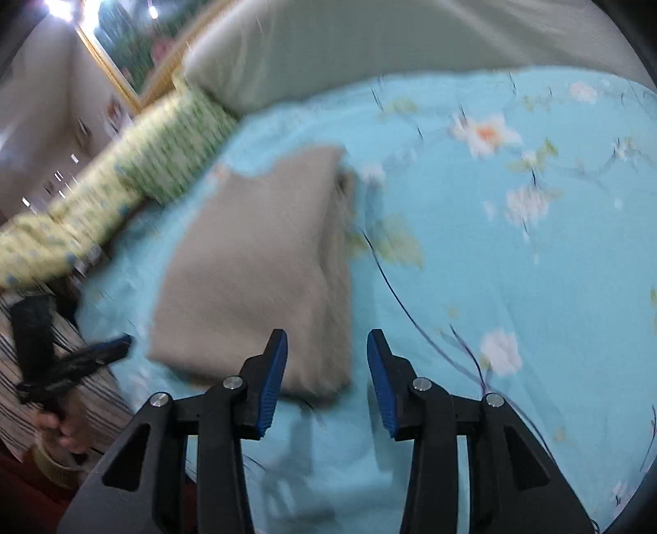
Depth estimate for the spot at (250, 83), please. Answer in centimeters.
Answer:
approx. 48.7 centimeters
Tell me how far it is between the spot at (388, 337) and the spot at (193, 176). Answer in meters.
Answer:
approx. 0.629 meters
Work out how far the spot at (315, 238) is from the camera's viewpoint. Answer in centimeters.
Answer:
approx. 19.8 centimeters
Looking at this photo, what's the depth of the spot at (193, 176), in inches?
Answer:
approx. 22.1 inches
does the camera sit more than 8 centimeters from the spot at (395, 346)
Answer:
yes
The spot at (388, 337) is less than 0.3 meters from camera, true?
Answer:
yes
